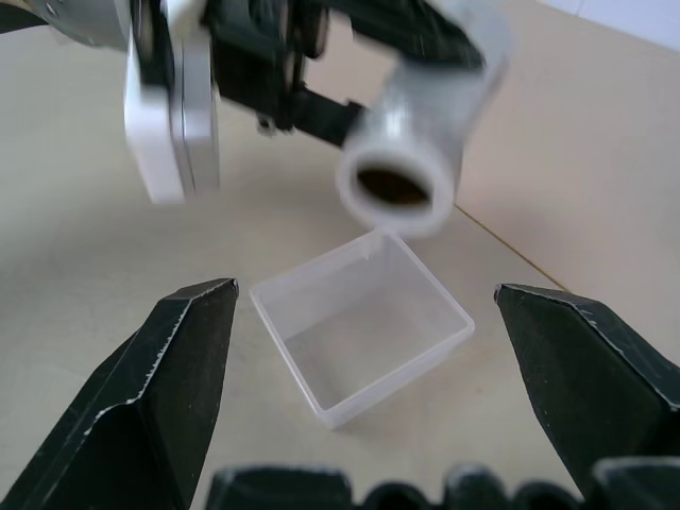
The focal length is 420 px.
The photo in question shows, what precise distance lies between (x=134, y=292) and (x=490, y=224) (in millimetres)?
245

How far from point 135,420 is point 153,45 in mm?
112

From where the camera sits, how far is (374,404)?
0.213 meters

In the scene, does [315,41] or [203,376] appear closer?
[203,376]

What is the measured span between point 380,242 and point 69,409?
0.211 metres

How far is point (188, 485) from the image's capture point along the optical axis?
7.1 cm

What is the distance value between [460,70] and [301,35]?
61 millimetres

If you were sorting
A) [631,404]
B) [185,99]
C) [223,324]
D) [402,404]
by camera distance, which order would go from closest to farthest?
[631,404]
[223,324]
[185,99]
[402,404]

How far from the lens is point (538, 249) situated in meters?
0.277

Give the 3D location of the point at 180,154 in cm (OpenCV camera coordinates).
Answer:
(-5.0, -3.3, 13.6)

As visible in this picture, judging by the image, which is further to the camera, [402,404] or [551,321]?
[402,404]

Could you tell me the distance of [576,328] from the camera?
0.237 ft

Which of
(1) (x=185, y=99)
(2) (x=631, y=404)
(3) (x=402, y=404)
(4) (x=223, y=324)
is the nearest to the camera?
(2) (x=631, y=404)

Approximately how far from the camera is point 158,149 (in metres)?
0.132

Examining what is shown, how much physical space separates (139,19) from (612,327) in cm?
14.2

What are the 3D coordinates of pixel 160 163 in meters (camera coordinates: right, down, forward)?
(-0.056, -0.030, 0.137)

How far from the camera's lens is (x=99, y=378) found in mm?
61

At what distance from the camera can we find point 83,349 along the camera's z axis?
0.242 m

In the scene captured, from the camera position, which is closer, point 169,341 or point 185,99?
point 169,341

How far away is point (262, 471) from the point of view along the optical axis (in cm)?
4.9

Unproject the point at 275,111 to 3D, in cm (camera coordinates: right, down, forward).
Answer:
(-2.4, -6.0, 17.5)

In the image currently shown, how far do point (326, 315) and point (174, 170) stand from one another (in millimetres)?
135

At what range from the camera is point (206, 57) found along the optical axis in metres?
0.139
